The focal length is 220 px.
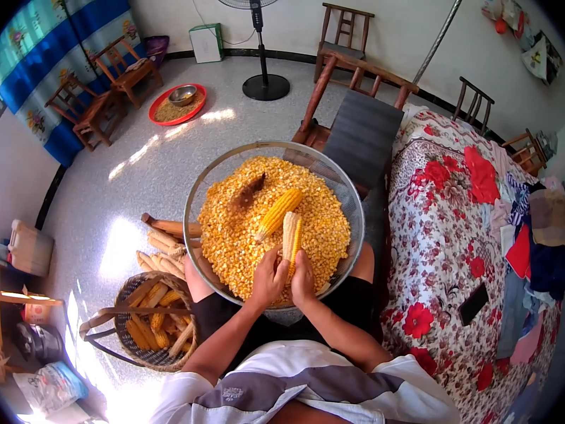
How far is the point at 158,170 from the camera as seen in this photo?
1.191 meters

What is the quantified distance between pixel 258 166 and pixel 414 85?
0.669 metres

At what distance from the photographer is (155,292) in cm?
71.9

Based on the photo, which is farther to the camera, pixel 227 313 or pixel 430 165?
pixel 430 165

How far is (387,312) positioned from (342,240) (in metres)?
0.331

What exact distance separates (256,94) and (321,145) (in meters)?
0.941

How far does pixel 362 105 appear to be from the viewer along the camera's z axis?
71.7 cm

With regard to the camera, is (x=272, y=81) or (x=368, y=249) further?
(x=272, y=81)

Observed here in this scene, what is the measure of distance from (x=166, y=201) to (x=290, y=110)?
0.987m

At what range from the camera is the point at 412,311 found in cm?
52.3

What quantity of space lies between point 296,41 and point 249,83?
0.580 metres

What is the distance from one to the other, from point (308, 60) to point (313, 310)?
1.942 metres

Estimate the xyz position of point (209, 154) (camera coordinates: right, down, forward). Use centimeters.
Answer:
(-43.5, -34.3, 122.0)

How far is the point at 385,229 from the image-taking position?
2.867 ft

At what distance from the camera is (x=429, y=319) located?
457mm

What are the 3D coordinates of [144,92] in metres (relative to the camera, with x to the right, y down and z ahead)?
(-1.247, -1.088, 1.456)

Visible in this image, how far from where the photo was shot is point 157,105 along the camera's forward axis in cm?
138.8

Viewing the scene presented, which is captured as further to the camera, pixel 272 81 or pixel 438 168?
pixel 272 81

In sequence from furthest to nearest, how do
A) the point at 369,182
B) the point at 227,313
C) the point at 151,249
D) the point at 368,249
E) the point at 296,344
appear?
1. the point at 151,249
2. the point at 369,182
3. the point at 368,249
4. the point at 227,313
5. the point at 296,344

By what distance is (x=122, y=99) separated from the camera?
124.2cm

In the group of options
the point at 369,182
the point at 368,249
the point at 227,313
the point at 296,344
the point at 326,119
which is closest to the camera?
the point at 296,344

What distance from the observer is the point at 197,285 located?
0.535 metres

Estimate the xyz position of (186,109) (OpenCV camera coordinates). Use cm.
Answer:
(-70.1, -75.3, 136.3)
